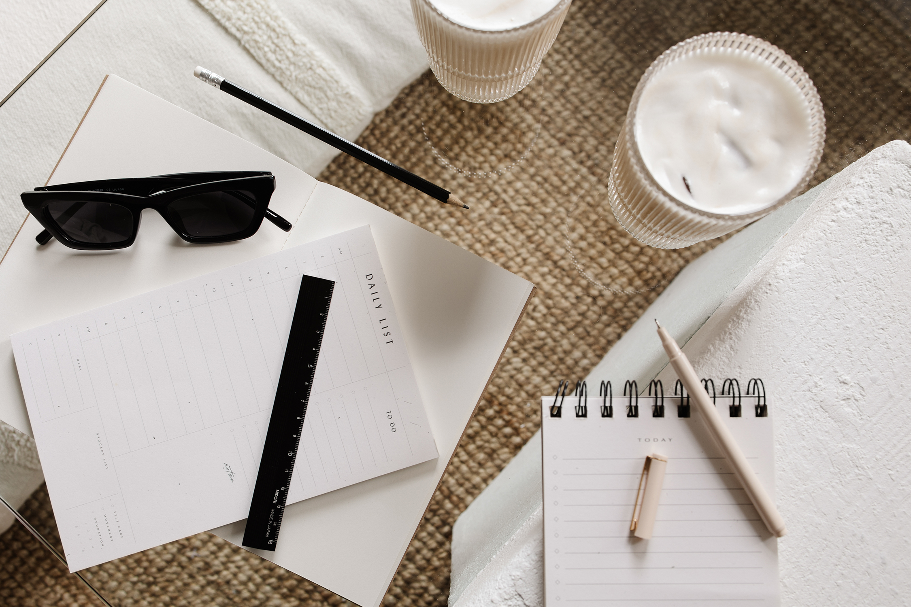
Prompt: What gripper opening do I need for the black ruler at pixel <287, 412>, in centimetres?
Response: 1.7 centimetres

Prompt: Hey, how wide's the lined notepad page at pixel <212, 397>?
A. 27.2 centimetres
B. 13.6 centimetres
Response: B. 13.6 centimetres

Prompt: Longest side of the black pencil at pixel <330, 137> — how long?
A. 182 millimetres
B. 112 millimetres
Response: A. 182 millimetres

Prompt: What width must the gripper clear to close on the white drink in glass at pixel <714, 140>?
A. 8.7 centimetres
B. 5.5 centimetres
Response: A. 8.7 centimetres

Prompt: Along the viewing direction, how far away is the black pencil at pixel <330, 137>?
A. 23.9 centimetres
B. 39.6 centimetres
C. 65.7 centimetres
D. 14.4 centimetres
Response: B. 39.6 centimetres

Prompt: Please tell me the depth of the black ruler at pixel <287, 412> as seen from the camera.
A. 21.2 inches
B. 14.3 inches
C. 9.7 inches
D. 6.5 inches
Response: B. 14.3 inches

